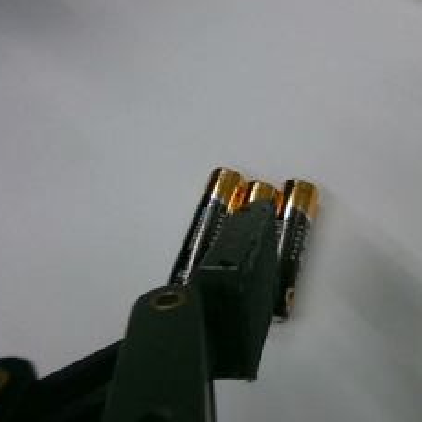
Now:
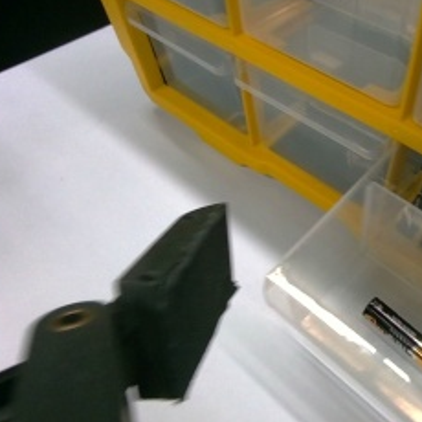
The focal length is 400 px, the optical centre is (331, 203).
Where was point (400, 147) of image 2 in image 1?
out of view
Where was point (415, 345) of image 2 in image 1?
out of view
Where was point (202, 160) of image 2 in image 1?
out of view
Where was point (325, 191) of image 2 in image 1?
out of view
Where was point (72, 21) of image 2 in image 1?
out of view
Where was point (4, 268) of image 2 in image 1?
[120, 45]
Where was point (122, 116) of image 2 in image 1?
out of view
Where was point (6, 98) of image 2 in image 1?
out of view
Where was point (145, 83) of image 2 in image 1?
out of view
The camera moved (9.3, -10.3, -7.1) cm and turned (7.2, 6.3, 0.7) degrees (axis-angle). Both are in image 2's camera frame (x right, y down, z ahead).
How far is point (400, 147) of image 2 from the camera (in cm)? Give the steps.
Match in image 1: out of view, so can't triangulate
Depth: about 21.5 cm
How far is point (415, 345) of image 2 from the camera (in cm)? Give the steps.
Match in image 1: out of view, so can't triangulate
Depth: about 24.7 cm
